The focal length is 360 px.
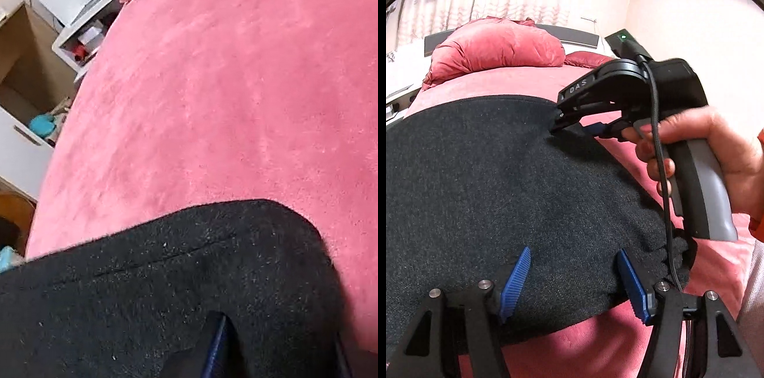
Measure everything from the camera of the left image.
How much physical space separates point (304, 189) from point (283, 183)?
0.013 meters

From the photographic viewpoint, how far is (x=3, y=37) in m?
1.688

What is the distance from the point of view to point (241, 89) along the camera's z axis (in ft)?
0.823

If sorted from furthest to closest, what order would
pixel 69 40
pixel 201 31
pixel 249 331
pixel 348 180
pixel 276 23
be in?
pixel 69 40 > pixel 201 31 > pixel 276 23 > pixel 348 180 > pixel 249 331

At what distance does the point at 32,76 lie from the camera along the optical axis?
6.512 ft

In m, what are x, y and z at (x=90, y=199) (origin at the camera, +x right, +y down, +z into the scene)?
(-0.088, 0.008, 0.316)

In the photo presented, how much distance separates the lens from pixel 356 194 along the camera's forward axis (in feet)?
0.473

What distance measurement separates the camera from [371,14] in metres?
0.209

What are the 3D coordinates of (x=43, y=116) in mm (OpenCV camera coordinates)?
(-762, -373, 1748)

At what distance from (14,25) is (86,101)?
1.717 m

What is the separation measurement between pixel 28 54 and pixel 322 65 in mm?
2102

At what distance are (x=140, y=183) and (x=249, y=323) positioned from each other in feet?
0.549

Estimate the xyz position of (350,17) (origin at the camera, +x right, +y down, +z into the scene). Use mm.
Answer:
(107, -126, 221)

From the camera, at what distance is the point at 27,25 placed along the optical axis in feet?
5.778

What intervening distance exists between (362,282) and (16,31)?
85.51 inches

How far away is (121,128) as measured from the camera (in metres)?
0.349

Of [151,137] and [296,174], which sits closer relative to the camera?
[296,174]

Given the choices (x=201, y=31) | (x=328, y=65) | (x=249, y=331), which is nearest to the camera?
(x=249, y=331)

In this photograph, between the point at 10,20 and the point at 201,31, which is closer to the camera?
the point at 201,31

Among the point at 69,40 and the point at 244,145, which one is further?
the point at 69,40

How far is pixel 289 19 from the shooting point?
26.7cm

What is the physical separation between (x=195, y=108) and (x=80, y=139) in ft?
0.640

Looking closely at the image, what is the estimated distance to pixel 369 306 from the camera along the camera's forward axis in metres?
0.114
